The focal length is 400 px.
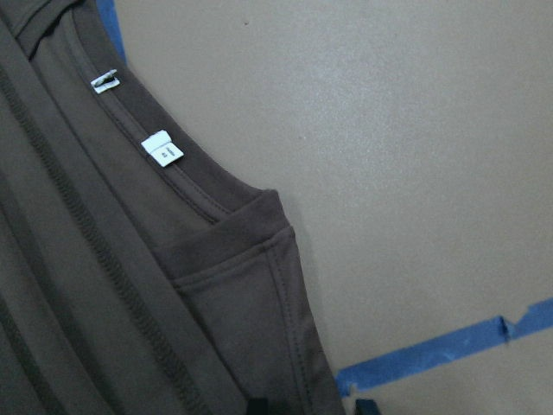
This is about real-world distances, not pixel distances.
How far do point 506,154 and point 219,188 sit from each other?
5.23 inches

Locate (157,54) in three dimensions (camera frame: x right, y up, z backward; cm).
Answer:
(-6.6, 8.4, -21.9)

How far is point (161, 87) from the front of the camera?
211mm

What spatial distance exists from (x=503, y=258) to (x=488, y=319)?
2.6 cm

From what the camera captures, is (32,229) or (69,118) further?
(69,118)

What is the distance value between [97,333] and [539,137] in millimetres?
215

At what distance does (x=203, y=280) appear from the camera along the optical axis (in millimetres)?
173

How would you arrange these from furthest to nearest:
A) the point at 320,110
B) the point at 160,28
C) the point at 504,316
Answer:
the point at 160,28, the point at 320,110, the point at 504,316

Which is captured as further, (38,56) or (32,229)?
(38,56)

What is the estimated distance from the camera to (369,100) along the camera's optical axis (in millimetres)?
198

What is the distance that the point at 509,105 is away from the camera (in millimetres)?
190

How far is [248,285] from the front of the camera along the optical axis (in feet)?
0.564

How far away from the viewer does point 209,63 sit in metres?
0.214

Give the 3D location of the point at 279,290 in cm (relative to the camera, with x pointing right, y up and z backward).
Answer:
(0.1, -3.6, -16.9)

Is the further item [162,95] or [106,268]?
[162,95]

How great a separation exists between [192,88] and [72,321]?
4.93 inches

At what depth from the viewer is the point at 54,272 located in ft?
0.590

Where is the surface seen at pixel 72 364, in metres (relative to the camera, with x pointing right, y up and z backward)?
(-0.085, -0.066, -0.165)

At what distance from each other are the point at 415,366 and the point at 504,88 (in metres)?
0.137

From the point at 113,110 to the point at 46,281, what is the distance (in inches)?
3.56

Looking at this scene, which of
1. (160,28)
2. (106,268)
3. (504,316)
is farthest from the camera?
(160,28)

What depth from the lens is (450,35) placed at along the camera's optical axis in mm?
207

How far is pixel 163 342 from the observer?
0.165 metres
